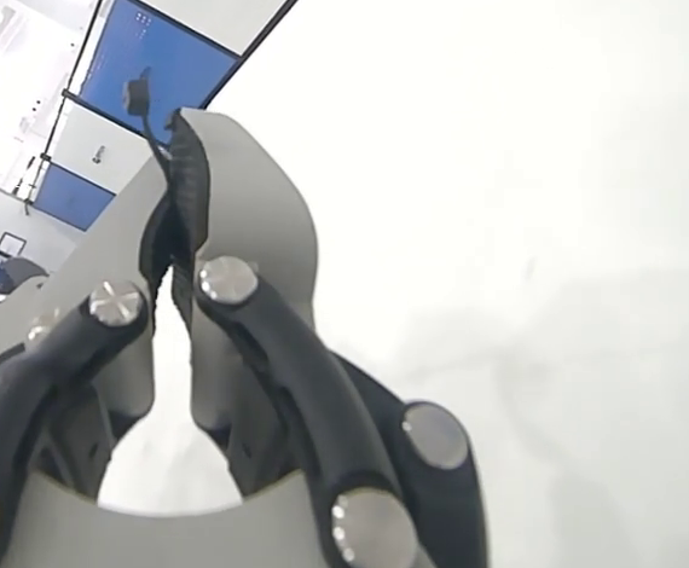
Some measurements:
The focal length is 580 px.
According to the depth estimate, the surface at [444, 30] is 11.0 in from the camera.
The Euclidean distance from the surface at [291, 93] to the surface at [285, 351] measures 15.3 in.
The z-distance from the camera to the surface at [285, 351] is 3.3 in.
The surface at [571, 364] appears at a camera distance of 6.4 in.
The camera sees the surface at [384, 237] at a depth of 10.0 in.
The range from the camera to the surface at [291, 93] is 17.1 in.
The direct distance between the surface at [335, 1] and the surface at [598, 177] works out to 13.1 in.
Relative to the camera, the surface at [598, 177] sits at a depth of 7.0 in.
